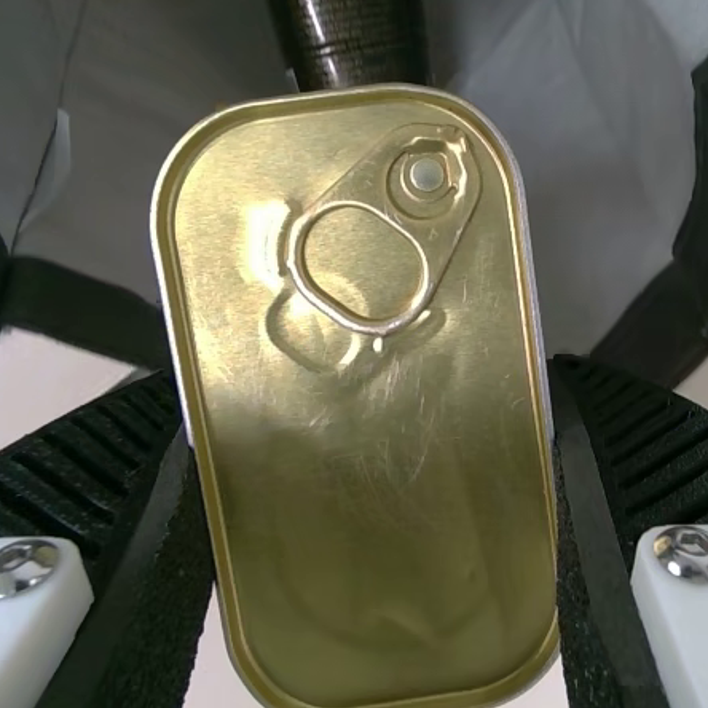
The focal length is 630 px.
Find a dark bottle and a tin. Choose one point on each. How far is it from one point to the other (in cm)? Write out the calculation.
Dark bottle: at (354, 18), depth ≈ 25.6 cm
Tin: at (381, 504), depth ≈ 9.2 cm
Difference across the image ≈ 15.5 cm
Depth difference = 25.6 − 9.2 = 16.4 cm
Distance = √(difference across the image² + depth difference²) = √(15.5² + 16.4²) = 22.6 cm
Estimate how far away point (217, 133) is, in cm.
9.0
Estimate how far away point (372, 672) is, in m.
0.093
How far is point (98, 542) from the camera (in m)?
0.073
